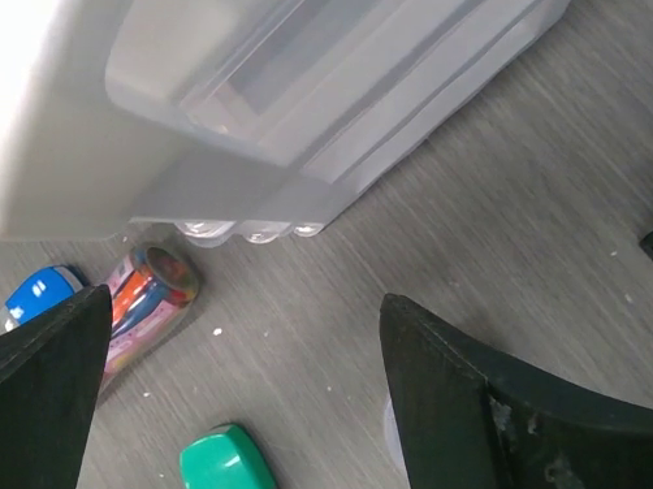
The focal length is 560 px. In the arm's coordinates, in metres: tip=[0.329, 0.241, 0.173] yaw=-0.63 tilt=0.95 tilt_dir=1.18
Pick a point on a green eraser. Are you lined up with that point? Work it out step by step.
Green eraser: pixel (228, 479)
Spot straight below the gripper: (340, 278)
Gap right in the image ~ -0.058 m
Gap up in the image ~ -0.108 m
Image right, in the arm's axes = (cos(yaw), sin(yaw)) = (cos(-0.63), sin(-0.63)) = (0.808, -0.589)
Image up, in the arm's axes = (-sin(yaw), cos(yaw)) = (0.589, 0.808)
Move = gap right * image right + gap up * image up = -0.058 * (0.808, -0.589) + (-0.108) * (0.589, 0.808) = (-0.110, -0.053) m
Goal = tip + move = (0.329, 0.241) + (-0.110, -0.053) = (0.219, 0.188) m
Length of the move = sqrt((-0.110)**2 + (-0.053)**2) = 0.122 m
Lined up (within 0.02 m)? 0.122 >= 0.02, so no
